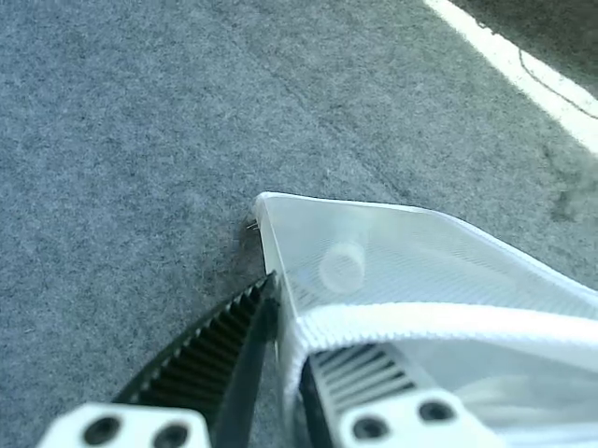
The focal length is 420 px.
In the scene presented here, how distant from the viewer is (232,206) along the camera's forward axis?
0.30 metres

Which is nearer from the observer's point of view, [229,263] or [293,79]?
[229,263]

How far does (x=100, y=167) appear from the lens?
0.31 metres

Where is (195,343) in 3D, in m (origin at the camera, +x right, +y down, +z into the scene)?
(-0.024, 0.029, 0.100)

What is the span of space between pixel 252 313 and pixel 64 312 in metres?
0.21

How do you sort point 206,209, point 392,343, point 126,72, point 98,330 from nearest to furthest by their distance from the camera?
point 392,343 → point 98,330 → point 206,209 → point 126,72

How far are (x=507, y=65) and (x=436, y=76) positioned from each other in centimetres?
6.3

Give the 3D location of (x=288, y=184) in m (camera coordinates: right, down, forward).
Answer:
(-0.008, -0.028, 0.307)

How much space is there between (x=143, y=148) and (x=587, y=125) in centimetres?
34.5

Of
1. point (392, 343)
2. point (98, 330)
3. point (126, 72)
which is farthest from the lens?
point (126, 72)

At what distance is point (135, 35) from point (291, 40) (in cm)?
12.7

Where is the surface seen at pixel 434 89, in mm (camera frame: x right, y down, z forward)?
(109, -107, 341)

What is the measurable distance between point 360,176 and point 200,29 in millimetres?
183

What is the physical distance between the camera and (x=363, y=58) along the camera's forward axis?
348 mm

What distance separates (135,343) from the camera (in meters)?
0.27

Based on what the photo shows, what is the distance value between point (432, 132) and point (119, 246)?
0.24m

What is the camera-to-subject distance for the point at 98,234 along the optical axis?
0.946 feet

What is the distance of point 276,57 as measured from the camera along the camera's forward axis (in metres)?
0.34

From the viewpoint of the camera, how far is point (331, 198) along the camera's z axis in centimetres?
30.2

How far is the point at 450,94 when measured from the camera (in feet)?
1.12

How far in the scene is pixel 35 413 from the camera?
0.821 feet

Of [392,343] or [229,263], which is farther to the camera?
[229,263]
